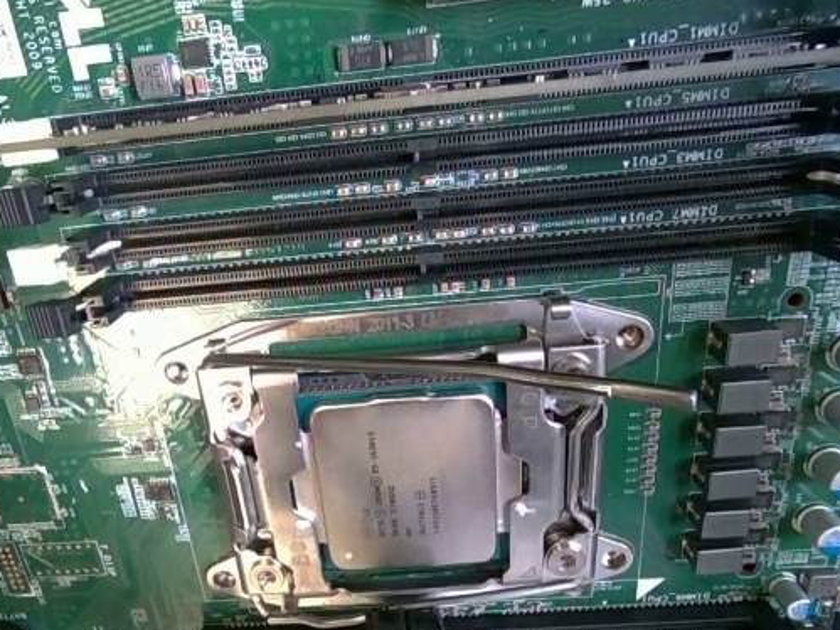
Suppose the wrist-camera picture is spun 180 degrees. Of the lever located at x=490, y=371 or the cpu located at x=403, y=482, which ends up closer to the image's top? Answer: the cpu
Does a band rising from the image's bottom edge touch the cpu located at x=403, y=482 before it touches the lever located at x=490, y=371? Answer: yes
